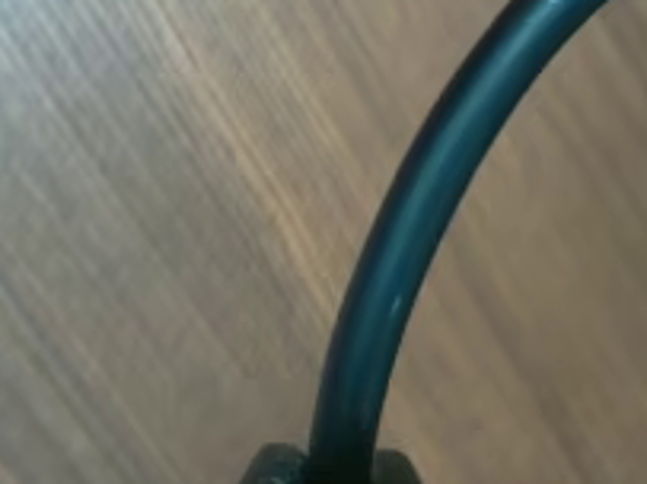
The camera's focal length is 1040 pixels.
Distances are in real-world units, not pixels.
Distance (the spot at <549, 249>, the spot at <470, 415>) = 5.8 centimetres
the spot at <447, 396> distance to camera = 32.2 centimetres
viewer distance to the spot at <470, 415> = 32.5 centimetres
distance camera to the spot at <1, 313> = 28.7 centimetres
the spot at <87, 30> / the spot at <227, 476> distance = 13.4 centimetres
